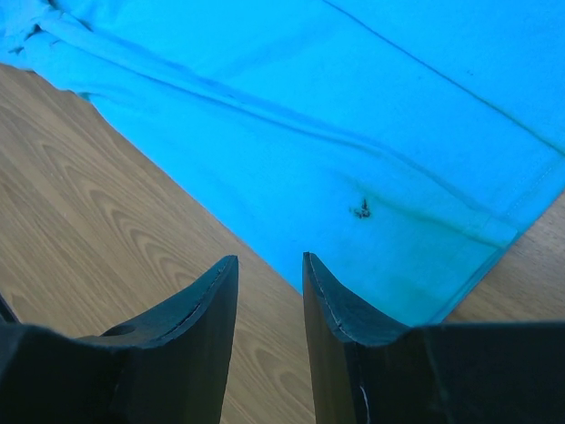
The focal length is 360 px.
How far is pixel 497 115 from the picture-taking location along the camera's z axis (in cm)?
18.2

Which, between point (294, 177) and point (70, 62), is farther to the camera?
point (70, 62)

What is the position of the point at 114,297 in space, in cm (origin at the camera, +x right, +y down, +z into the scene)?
(-15.1, 7.6, 31.9)

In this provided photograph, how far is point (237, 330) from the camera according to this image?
258mm

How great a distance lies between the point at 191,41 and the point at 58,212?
219 mm

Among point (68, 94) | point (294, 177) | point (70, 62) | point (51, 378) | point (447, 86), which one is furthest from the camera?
point (68, 94)

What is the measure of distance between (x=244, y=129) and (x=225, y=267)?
0.148 m

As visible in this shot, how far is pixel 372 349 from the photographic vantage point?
0.137ft

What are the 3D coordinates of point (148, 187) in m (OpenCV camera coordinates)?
(-0.111, -0.020, 0.298)

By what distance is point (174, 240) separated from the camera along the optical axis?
28.6 cm

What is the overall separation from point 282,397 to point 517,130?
213 millimetres

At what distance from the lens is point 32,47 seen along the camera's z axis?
1.110 ft

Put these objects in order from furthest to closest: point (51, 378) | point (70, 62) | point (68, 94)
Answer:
point (68, 94), point (70, 62), point (51, 378)

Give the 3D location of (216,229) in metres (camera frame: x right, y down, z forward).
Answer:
(-0.048, 0.013, 0.266)

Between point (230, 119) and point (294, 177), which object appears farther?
point (230, 119)

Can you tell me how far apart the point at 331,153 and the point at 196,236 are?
4.82 inches

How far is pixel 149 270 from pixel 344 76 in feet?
0.699

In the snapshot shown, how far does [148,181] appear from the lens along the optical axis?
298mm

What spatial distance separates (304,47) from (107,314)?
27.9 centimetres

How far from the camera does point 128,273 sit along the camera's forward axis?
310 mm

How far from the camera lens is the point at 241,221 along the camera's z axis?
0.255m

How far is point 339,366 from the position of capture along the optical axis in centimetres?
5.4

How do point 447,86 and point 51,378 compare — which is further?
point 447,86
